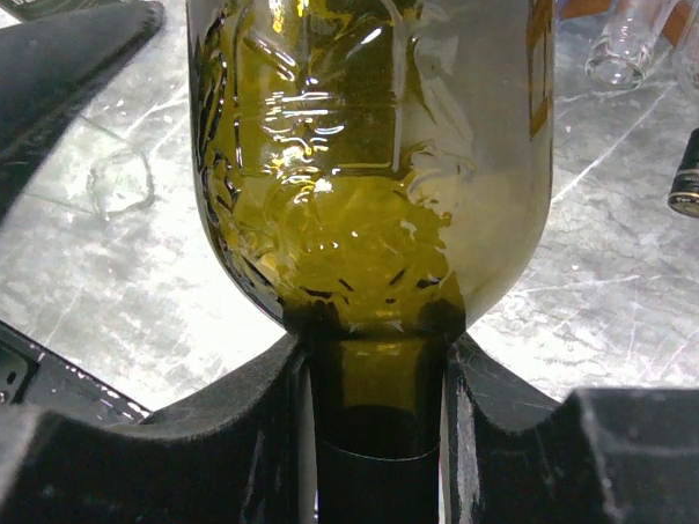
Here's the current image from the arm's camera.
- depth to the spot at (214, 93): 10.4 centimeters
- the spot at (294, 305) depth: 10.8 centimeters
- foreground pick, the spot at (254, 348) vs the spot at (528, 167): the spot at (528, 167)
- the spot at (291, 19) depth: 9.1 centimeters
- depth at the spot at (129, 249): 43.9 centimeters
